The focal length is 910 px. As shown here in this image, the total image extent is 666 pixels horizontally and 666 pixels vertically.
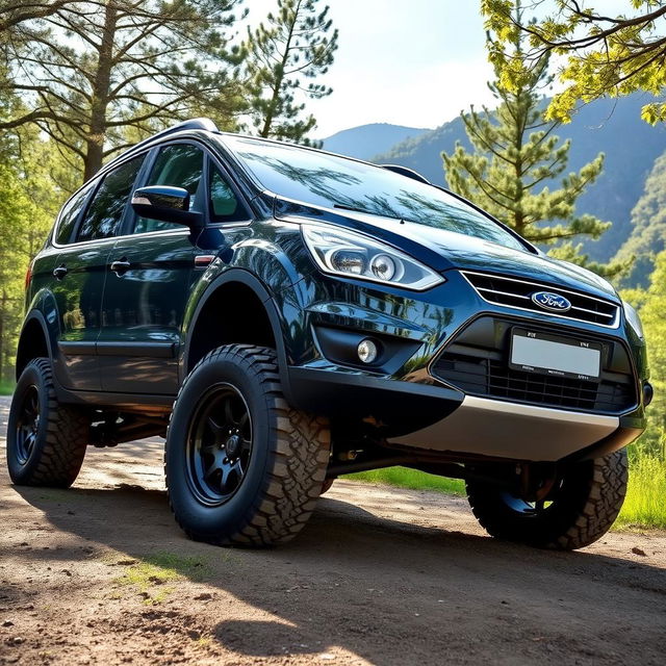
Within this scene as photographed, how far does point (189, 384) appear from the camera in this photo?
3.88 meters

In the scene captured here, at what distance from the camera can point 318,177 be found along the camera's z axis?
4.52 meters

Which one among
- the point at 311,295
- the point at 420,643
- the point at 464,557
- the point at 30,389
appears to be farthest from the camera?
the point at 30,389

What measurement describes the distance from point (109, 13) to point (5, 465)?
36.3 ft

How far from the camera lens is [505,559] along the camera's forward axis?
4.12 metres

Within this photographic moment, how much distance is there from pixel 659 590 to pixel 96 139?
17.2 m

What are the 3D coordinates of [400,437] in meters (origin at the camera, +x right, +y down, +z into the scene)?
(0.26, 0.40, 3.48)

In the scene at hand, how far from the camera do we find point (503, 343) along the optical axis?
138 inches

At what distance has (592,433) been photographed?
3.77 meters

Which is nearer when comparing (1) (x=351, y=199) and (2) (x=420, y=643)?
(2) (x=420, y=643)

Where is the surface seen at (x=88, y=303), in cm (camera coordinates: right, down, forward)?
(-141, -17, 525)

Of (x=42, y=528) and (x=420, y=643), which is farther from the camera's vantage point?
(x=42, y=528)

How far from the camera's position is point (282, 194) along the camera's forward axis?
13.5 ft

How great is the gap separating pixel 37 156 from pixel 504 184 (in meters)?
12.6

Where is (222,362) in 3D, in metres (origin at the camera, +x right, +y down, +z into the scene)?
(-0.45, 0.12, 3.71)

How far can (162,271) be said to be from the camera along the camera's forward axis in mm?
4523

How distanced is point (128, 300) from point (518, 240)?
216cm

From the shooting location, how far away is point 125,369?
4.77 meters

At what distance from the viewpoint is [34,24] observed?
16.0 meters

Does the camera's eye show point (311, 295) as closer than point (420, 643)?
No

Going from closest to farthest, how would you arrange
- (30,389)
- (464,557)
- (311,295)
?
(311,295), (464,557), (30,389)

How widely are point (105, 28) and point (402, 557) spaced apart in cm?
1460

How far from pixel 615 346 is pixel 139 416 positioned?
2906mm
